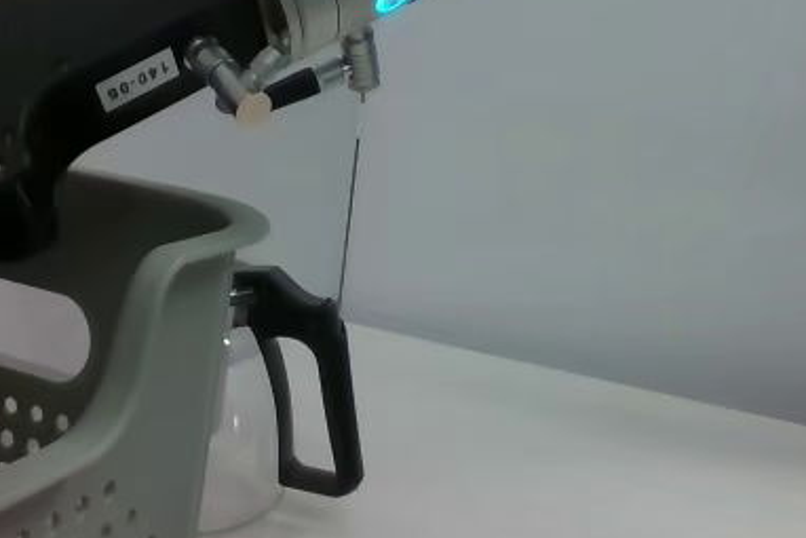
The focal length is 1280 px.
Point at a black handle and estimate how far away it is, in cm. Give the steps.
Location: (283, 311)
Opposite edges: (283, 272), (333, 497)
Apparent size = sqrt((333 - 283)**2 + (497 - 272)**2) = 230 px
Actual size ~ 11.0 cm
Distance from the camera = focal length * actual size / apparent size = 1280 * 11.0 / 230 = 61.2 cm
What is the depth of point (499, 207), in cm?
96.5
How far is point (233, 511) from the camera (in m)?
0.603
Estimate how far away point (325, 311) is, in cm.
58.8
